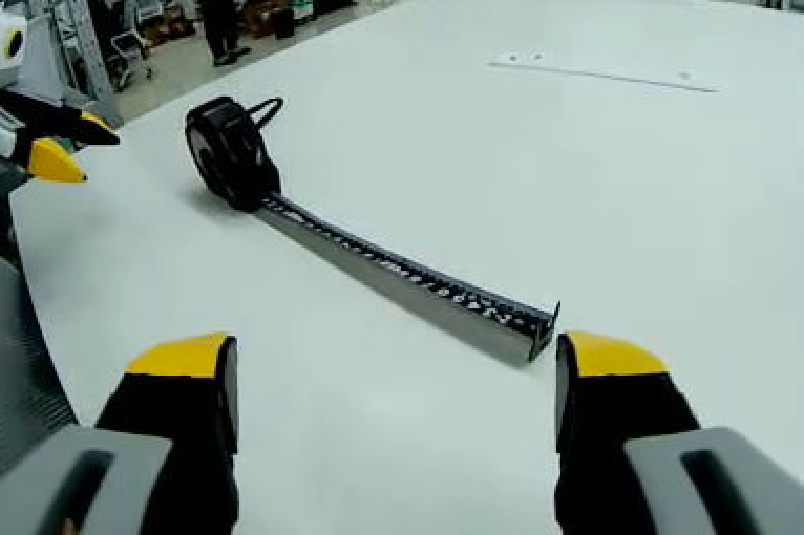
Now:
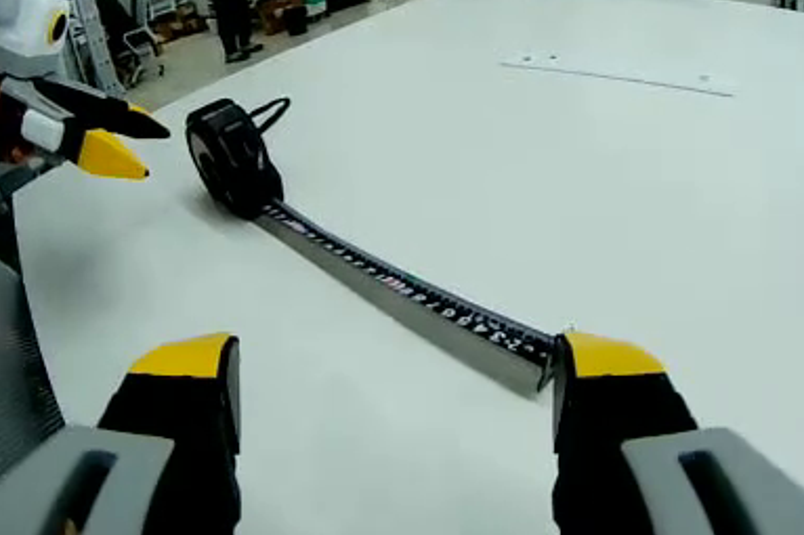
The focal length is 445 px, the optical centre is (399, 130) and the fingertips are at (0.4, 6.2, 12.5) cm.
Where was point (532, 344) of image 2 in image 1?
[522, 318]
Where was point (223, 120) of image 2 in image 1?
[223, 116]
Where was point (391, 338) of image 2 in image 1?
[389, 318]
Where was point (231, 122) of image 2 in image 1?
[231, 118]
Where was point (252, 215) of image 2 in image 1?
[251, 207]
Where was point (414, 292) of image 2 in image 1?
[410, 274]
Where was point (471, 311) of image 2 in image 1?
[464, 290]
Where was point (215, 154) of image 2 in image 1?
[215, 149]
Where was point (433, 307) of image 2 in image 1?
[428, 287]
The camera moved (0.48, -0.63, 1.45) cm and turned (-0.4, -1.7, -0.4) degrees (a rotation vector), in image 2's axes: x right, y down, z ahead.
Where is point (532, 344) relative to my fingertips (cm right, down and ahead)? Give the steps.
Same point in image 1: (522, 318)
Lens distortion: too large to triangulate
Depth ≈ 17.9 cm
Right of the camera ≈ 6.0 cm
Down from the camera ≈ 9.7 cm
From the fingertips = (right, down, depth) - fingertips = (6.0, 9.7, 17.9) - (0.4, 6.2, 12.5) = (5.6, 3.5, 5.4) cm
If I closed now, would that point be between the fingertips? no
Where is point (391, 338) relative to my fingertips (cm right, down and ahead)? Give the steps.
Same point in image 1: (389, 318)
Lens distortion: too large to triangulate
Depth ≈ 21.2 cm
Right of the camera ≈ -0.4 cm
Down from the camera ≈ 10.8 cm
From the fingertips = (right, down, depth) - fingertips = (-0.4, 10.8, 21.2) - (0.4, 6.2, 12.5) = (-0.8, 4.6, 8.7) cm
If I closed now, would that point be between the fingertips? no
